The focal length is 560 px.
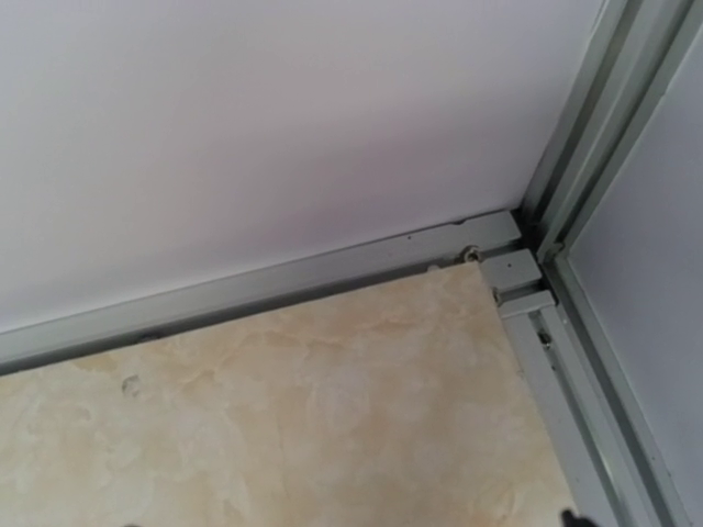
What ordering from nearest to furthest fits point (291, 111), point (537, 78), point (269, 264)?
point (291, 111) < point (537, 78) < point (269, 264)

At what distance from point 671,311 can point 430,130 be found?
0.519 ft

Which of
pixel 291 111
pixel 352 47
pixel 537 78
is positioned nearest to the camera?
pixel 352 47

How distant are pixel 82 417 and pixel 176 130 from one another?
0.158m

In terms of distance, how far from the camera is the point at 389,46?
0.697 ft

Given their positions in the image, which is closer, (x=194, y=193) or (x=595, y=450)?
(x=194, y=193)

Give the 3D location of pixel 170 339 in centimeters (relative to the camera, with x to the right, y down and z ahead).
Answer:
(-9.4, 4.1, 29.1)

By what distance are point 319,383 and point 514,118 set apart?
0.547 ft

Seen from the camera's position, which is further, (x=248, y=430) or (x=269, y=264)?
(x=269, y=264)

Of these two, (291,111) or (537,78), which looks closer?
(291,111)

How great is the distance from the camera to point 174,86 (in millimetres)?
200

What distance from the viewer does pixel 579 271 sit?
0.348 metres

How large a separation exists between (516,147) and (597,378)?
142 millimetres

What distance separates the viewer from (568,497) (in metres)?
0.249

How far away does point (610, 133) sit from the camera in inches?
9.99

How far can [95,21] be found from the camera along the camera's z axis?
0.547ft

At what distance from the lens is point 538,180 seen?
322mm

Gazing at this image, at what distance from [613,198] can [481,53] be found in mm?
128

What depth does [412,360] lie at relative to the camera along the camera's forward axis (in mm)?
286

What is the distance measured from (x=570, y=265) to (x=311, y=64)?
0.228m

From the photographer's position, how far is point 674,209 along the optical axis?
25.1 centimetres

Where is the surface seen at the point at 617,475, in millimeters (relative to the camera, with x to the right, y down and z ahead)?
(146, 114, 272)

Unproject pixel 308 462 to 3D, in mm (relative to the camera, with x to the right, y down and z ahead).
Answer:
(-18, 95, 260)
